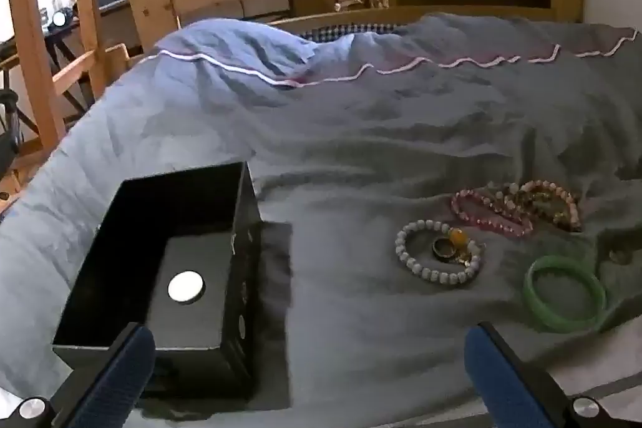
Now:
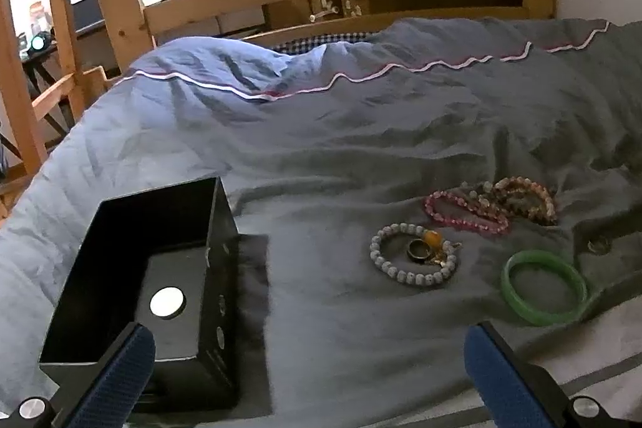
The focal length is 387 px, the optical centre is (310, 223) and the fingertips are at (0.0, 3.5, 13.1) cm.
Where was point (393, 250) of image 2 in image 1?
[418, 247]
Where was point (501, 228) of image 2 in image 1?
[525, 230]
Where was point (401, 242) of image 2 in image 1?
[426, 239]
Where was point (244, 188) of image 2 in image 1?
[269, 175]
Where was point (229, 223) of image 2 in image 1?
[253, 209]
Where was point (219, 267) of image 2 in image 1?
[243, 254]
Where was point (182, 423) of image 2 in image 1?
[196, 412]
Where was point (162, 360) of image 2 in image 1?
[176, 349]
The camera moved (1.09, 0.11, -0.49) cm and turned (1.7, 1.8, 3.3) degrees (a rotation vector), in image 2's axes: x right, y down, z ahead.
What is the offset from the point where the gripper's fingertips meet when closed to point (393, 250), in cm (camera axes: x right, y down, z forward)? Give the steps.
Match in image 1: (418, 247)
Lens distortion: too large to triangulate
Depth by eye ≈ 31.0 cm
Right of the camera = (x - centre x) · depth / focal length = (393 - 310) · 31.0 / 387 = 6.6 cm
Down from the camera = (y - centre y) · depth / focal length = (250 - 223) · 31.0 / 387 = 2.2 cm
Offset = (right, down, depth) - fingertips = (6.6, 2.2, 31.0) - (0.0, 3.5, 13.1) = (6.6, -1.3, 17.9) cm
If I closed now, would that point be between the fingertips? no
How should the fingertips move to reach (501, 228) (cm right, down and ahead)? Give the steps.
Match in image 1: (525, 230)
Lens distortion: too large to triangulate
Depth by eye ≈ 30.8 cm
Right of the camera ≈ 16.6 cm
Down from the camera ≈ 0.4 cm
Offset = (right, down, depth) - fingertips = (16.6, 0.4, 30.8) - (0.0, 3.5, 13.1) = (16.6, -3.1, 17.7) cm
If I closed now, would that point be between the fingertips? no
